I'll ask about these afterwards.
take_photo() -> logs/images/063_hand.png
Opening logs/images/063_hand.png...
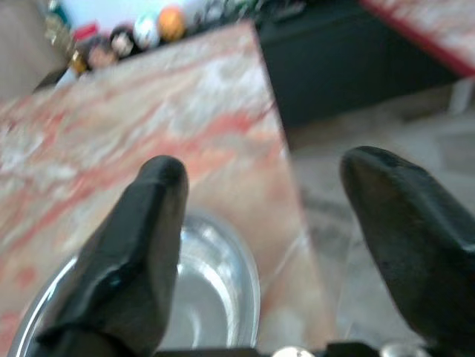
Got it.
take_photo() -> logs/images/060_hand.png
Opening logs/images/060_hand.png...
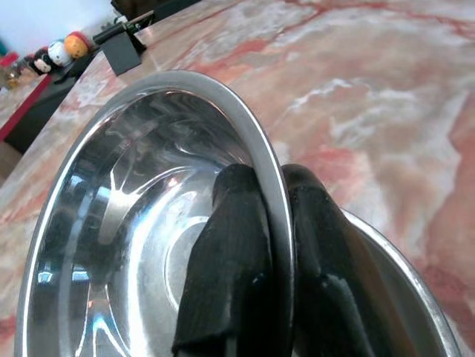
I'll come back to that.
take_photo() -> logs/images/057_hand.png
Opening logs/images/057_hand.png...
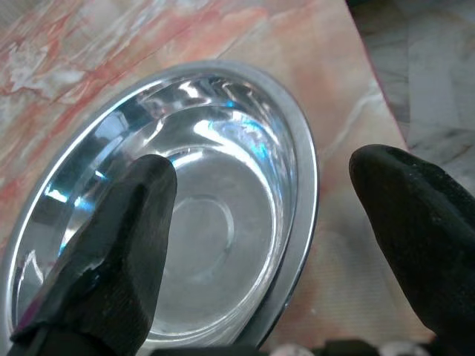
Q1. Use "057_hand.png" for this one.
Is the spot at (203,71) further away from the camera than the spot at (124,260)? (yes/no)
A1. yes

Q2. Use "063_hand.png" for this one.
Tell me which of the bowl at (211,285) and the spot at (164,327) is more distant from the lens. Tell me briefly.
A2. I think the bowl at (211,285).

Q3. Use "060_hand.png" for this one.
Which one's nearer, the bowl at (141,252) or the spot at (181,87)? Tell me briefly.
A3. That's the spot at (181,87).

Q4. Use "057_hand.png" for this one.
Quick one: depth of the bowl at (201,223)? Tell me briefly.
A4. Depth: 150 millimetres.

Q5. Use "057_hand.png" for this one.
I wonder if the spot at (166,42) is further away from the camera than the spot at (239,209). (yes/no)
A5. yes

